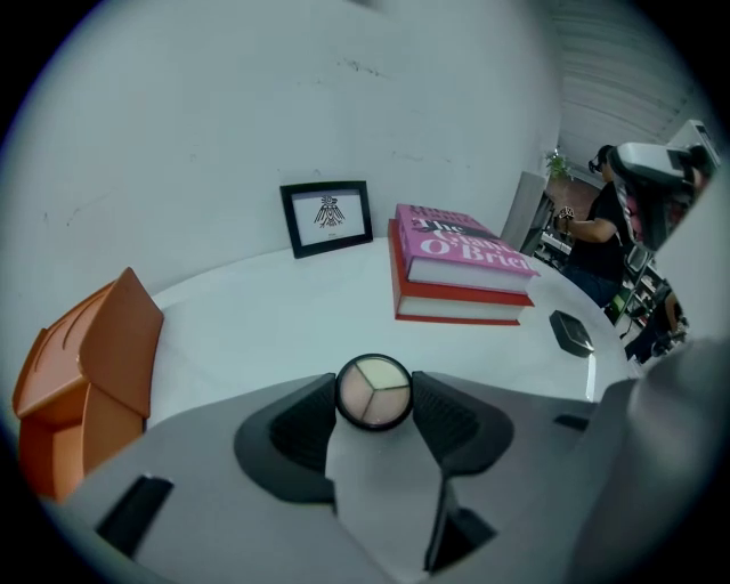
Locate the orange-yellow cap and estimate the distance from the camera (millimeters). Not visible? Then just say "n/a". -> n/a
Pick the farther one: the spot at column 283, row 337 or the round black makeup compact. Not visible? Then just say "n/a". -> the spot at column 283, row 337
